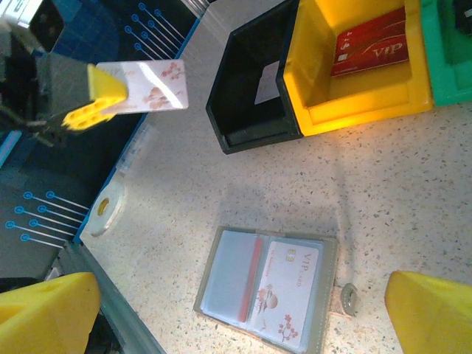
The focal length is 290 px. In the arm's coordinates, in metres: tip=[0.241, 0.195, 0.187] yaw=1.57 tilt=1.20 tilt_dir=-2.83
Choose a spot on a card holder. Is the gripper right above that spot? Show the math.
Card holder: pixel (269, 284)
Spot straight below the gripper: (397, 341)
Offset right in the image ≈ -0.098 m
Offset up in the image ≈ 0.057 m
Image right, in the arm's axes = (cos(yaw), sin(yaw)) = (cos(1.57), sin(1.57)) = (0.001, 1.000)
Image up, in the arm's axes = (-sin(yaw), cos(yaw)) = (-1.000, 0.001)
Move = offset right × image right + offset up × image up = -0.098 × (0.001, 1.000) + 0.057 × (-1.000, 0.001) = (-0.057, -0.098) m
Goal = tip + move = (0.241, 0.195) + (-0.057, -0.098) = (0.184, 0.097) m
Distance to move = √((-0.057)² + (-0.098)²) = 0.113 m
Lined up (within 0.02 m)? 0.113 ≥ 0.02, so no
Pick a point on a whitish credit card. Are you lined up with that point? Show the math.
Whitish credit card: pixel (289, 295)
Spot straight below the gripper: (397, 341)
Offset right in the image ≈ -0.078 m
Offset up in the image ≈ 0.043 m
Image right, in the arm's axes = (cos(yaw), sin(yaw)) = (cos(1.57), sin(1.57)) = (0.001, 1.000)
Image up, in the arm's axes = (-sin(yaw), cos(yaw)) = (-1.000, 0.001)
Move = offset right × image right + offset up × image up = -0.078 × (0.001, 1.000) + 0.043 × (-1.000, 0.001) = (-0.043, -0.078) m
Goal = tip + move = (0.241, 0.195) + (-0.043, -0.078) = (0.198, 0.117) m
Distance to move = √((-0.043)² + (-0.078)²) = 0.089 m
Lined up (within 0.02 m)? 0.089 ≥ 0.02, so no
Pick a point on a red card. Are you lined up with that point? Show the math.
Red card: pixel (371, 42)
Spot straight below the gripper: (397, 341)
Offset right in the image ≈ 0.070 m (measured in the arm's xy plane; from this camera angle, the point appears left of the landing spot)
Offset up in the image ≈ 0.295 m
Image right, in the arm's axes = (cos(yaw), sin(yaw)) = (cos(1.57), sin(1.57)) = (0.001, 1.000)
Image up, in the arm's axes = (-sin(yaw), cos(yaw)) = (-1.000, 0.001)
Move = offset right × image right + offset up × image up = 0.070 × (0.001, 1.000) + 0.295 × (-1.000, 0.001) = (-0.295, 0.070) m
Goal = tip + move = (0.241, 0.195) + (-0.295, 0.070) = (-0.054, 0.265) m
Distance to move = √((-0.295)² + 0.070²) = 0.303 m
Lined up (within 0.02 m)? 0.303 ≥ 0.02, so no
